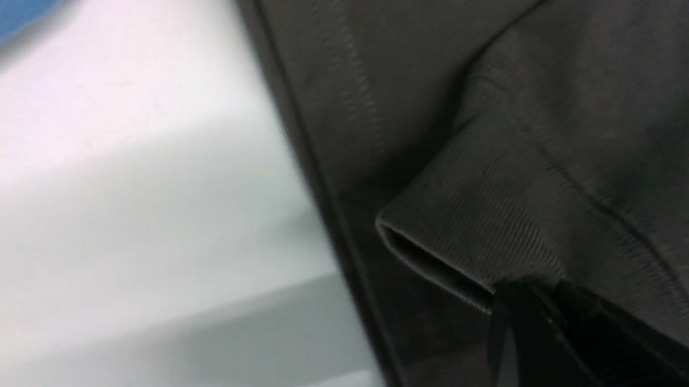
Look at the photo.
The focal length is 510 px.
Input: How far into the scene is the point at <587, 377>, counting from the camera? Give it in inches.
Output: The camera is separated from the point at <587, 377> by 3.3 in.
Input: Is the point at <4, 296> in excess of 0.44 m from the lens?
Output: No.
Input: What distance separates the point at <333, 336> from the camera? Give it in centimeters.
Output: The depth of the point at <333, 336> is 18.1 cm.
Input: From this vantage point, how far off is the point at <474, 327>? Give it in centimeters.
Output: The point at <474, 327> lies at roughly 18.1 cm from the camera.
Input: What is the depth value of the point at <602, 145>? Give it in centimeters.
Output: Seen from the camera, the point at <602, 145> lies at a depth of 16.6 cm.
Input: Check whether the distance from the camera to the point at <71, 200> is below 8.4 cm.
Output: No.
